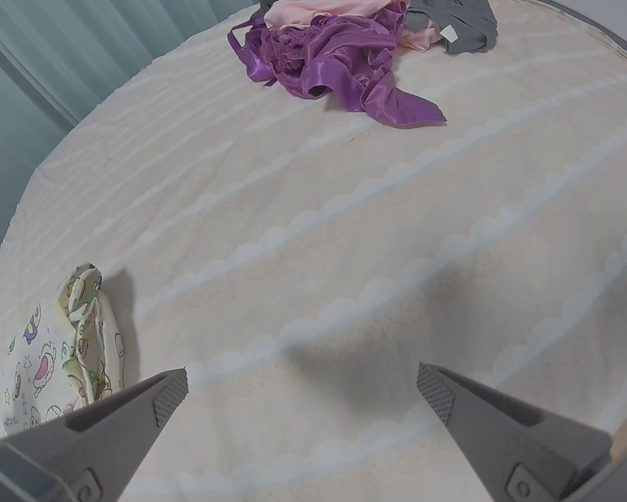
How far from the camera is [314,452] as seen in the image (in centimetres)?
11.9

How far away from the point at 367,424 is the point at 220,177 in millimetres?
248

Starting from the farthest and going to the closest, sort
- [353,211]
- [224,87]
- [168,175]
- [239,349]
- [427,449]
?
[224,87], [168,175], [353,211], [239,349], [427,449]

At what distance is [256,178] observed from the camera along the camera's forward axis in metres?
0.228

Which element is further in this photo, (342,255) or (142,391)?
(342,255)

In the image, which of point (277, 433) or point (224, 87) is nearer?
point (277, 433)

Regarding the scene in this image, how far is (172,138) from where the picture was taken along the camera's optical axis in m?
0.325

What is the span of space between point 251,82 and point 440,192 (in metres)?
0.334

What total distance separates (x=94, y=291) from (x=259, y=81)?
0.355 metres

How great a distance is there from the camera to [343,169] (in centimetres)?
20.5

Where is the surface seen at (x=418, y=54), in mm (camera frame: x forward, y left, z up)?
(264, -145, 261)

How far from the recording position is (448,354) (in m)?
0.126

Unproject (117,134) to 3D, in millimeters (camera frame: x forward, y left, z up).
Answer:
(442, 457, 276)

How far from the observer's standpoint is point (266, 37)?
10.00 inches

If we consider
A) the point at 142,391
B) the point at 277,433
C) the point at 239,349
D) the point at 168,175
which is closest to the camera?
the point at 142,391

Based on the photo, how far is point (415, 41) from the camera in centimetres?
25.8

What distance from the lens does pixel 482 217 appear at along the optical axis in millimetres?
155

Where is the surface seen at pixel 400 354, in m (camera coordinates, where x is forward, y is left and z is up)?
(0.133, -0.051, -0.060)

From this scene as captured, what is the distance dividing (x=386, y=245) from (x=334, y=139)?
123mm

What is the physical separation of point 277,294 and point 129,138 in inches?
19.10

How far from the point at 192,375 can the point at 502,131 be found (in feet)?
1.081

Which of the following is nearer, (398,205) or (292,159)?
(398,205)

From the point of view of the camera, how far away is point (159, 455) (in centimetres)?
13.1
